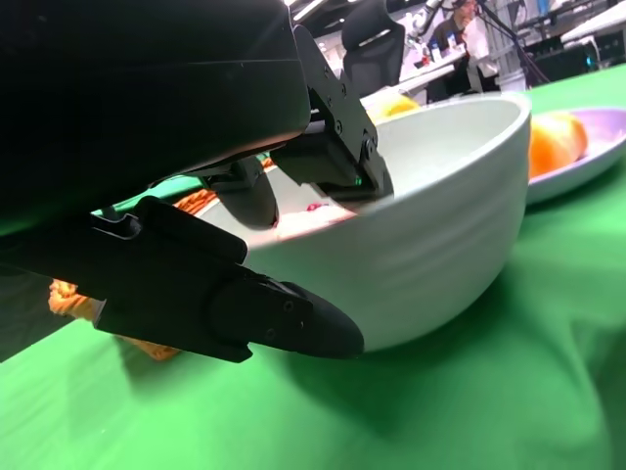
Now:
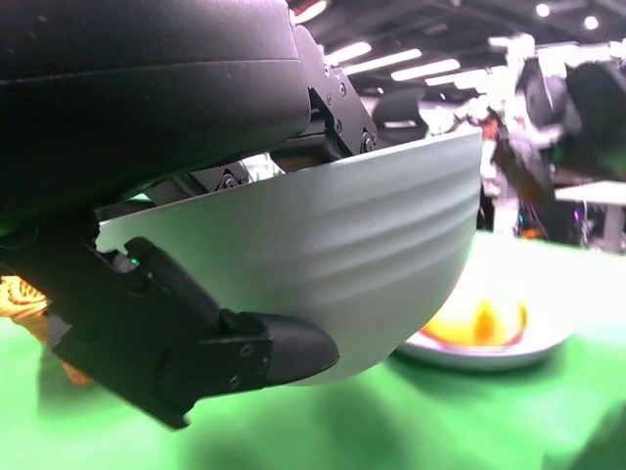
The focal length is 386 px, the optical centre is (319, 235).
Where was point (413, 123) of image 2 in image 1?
[386, 31]
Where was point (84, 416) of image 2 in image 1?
[177, 380]
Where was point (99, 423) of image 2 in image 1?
[193, 380]
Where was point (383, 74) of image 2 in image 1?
[339, 3]
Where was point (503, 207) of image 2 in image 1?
[507, 81]
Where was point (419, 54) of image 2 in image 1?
out of view
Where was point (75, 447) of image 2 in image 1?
[180, 405]
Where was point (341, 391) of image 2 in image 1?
hidden
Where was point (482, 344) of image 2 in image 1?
[546, 171]
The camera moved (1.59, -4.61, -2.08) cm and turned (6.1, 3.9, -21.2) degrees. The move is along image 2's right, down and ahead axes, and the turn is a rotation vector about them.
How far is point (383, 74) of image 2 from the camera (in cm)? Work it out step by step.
In image 1: (339, 3)
Lens distortion: small
Without the rotation = (339, 3) rotated by (-6.1, -3.9, 21.2) degrees = (383, 73)
Shift in y = 73 - 74 = -1 px, too small to triangulate
Estimated depth ≈ 520.7 cm
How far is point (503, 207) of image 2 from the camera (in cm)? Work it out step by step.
In image 1: (507, 81)
Lens distortion: small
Without the rotation = (507, 81) rotated by (-6.1, -3.9, 21.2) degrees = (504, 198)
Shift in y = 198 - 207 = -9 px, too small to triangulate
Estimated depth ≈ 263.1 cm
